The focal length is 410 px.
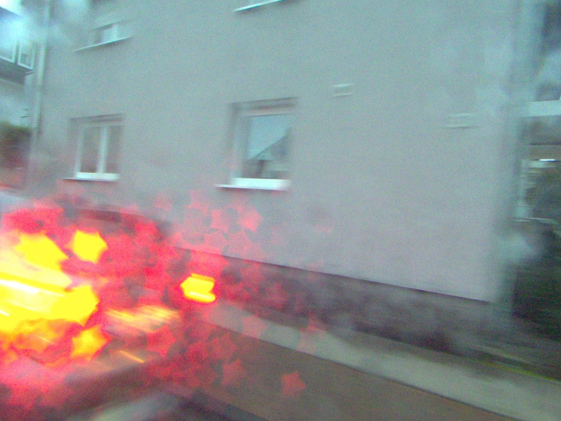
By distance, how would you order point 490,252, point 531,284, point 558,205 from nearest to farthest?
1. point 490,252
2. point 531,284
3. point 558,205

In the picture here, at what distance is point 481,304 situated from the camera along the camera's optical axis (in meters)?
4.48

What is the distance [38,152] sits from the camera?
962cm

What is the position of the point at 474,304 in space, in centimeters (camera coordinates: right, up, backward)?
(212, -100, -451)

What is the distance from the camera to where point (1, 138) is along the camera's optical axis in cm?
914

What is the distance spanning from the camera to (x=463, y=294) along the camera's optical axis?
4.57m

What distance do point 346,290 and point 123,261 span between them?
256cm

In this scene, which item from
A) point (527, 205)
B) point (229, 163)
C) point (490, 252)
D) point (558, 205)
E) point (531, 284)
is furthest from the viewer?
point (558, 205)

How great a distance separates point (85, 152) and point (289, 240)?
6.07 metres

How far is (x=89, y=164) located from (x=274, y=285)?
20.5ft

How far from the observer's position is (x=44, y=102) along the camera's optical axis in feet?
32.0

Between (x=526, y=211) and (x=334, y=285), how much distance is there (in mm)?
5416

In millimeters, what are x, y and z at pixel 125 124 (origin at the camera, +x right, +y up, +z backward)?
(-3054, 1612, -7995)

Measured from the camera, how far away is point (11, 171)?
9493mm

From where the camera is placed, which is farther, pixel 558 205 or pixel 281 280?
pixel 558 205

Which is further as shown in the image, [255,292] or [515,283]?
[515,283]

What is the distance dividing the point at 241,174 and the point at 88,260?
4.04 m

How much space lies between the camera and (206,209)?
264 inches

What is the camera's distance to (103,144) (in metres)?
8.73

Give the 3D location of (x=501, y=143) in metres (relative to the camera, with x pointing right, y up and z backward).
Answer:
(2.37, 0.68, -4.52)

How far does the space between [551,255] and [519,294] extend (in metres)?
1.03

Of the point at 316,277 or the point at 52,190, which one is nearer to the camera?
the point at 316,277

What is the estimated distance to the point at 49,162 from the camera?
30.7 ft
